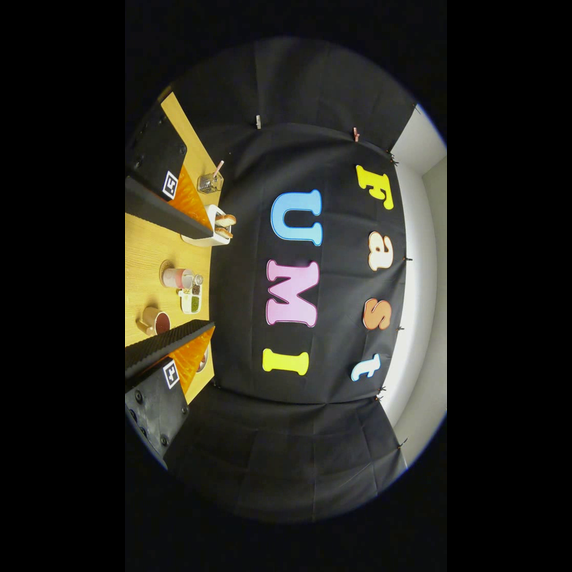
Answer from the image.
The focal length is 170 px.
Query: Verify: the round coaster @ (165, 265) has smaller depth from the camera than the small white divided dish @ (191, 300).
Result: Yes.
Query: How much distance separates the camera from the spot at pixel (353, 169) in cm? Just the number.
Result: 78.5
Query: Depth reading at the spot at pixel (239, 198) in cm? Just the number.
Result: 78.7
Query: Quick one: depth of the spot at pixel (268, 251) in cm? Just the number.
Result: 83.6
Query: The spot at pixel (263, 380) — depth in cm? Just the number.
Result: 95.2
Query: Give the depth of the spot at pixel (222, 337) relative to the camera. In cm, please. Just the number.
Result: 90.3
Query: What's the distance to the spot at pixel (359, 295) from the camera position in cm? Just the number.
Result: 89.2
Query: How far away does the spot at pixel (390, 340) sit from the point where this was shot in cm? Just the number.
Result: 95.3
